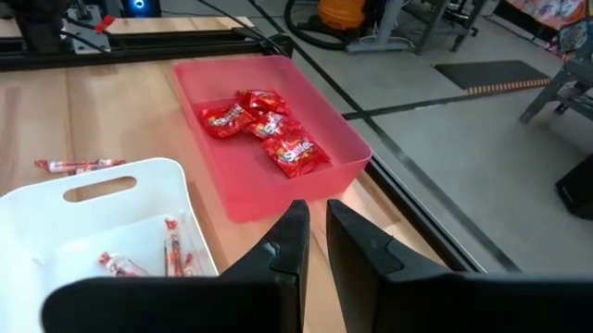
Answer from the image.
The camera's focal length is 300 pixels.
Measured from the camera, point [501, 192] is 1.76 meters away.
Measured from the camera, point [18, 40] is 0.48 meters away.
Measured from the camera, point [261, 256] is 0.06 meters away.
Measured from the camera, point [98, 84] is 0.47 meters away.
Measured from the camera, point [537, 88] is 2.93 meters away.
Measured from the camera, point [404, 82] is 2.54 meters away.
